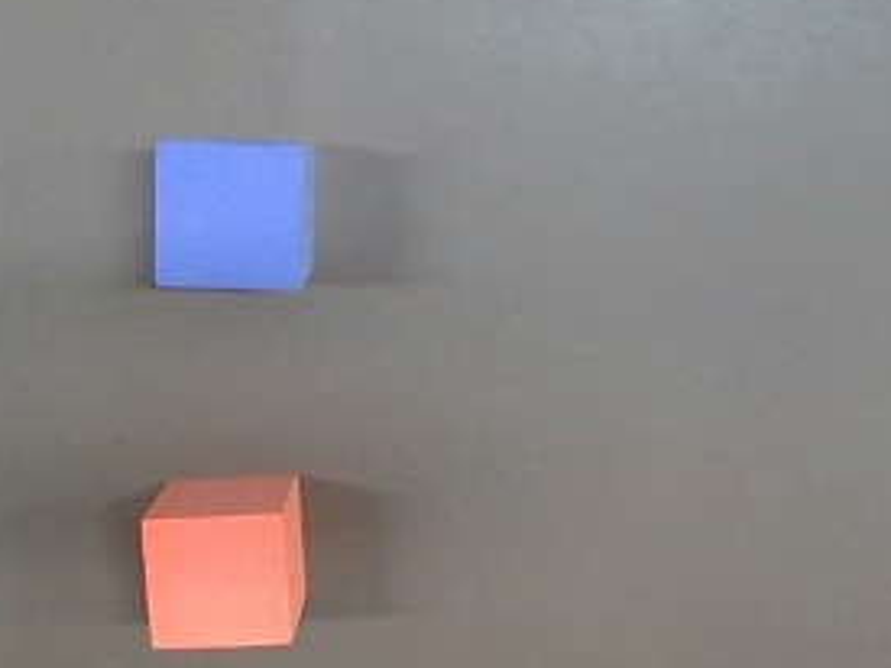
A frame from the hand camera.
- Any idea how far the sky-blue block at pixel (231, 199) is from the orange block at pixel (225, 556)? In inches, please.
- around 6.0 inches
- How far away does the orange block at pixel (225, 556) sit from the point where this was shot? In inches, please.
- around 21.2 inches
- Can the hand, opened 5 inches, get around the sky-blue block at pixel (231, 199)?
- yep
